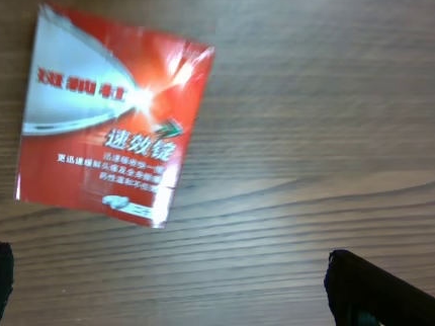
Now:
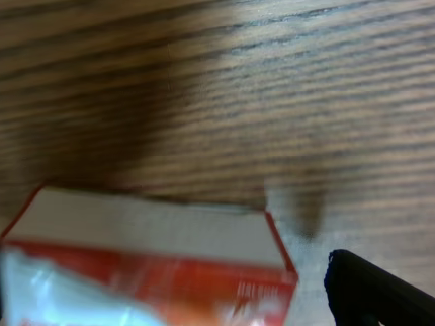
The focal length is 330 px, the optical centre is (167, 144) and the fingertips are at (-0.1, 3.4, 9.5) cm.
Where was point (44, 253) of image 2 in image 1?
[65, 14]
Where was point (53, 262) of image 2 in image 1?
[70, 21]
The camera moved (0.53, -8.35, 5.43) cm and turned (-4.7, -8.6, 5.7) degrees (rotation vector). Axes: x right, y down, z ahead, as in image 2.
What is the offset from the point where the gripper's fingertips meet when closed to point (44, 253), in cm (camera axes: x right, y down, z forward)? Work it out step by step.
Match in image 1: (65, 14)
Lens distortion: small
With the camera's turn undone = (65, 14) rotated by (4.7, 8.6, -5.7) degrees = (101, -4)
Shift in y = -4 - 253 = -257 px
Pixels from centre = -4 - 144 = -148 px
Depth = (focal length * move down - pixels from centre * move ahead) / shift = (330 * (-8.35) - (-148) * 5.43) / (-257) = (-2755.5 - (-803.64)) / (-257) = -1951.86 / (-257) = 7.6 cm
Right of the camera = (x - centre x) * depth / focal length = (44 - 167) * 7.6 / 330 = -2.8 cm
Down from the camera = (y - centre y) * depth / focal length = (253 - 144) * 7.6 / 330 = 2.5 cm
From the fingertips = (right, down, depth) - fingertips = (-2.8, 2.5, 7.6) - (-0.1, 3.4, 9.5) = (-2.7, -0.9, -1.9) cm
Between the fingers? maybe
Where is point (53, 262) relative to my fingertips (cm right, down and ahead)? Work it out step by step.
Match in image 1: (70, 21)
Lens distortion: small
With the camera's turn undone = (70, 21) rotated by (4.7, 8.6, -5.7) degrees = (107, 2)
Shift in y = 2 - 262 = -260 px
Pixels from centre = 2 - 144 = -142 px
Depth = (focal length * move down - pixels from centre * move ahead) / shift = (330 * (-8.35) - (-142) * 5.43) / (-260) = (-2755.5 - (-771.06)) / (-260) = -1984.44 / (-260) = 7.6 cm
Right of the camera = (x - centre x) * depth / focal length = (53 - 167) * 7.6 / 330 = -2.6 cm
Down from the camera = (y - centre y) * depth / focal length = (262 - 144) * 7.6 / 330 = 2.7 cm
From the fingertips = (right, down, depth) - fingertips = (-2.6, 2.7, 7.6) - (-0.1, 3.4, 9.5) = (-2.5, -0.7, -1.9) cm
Between the fingers? maybe
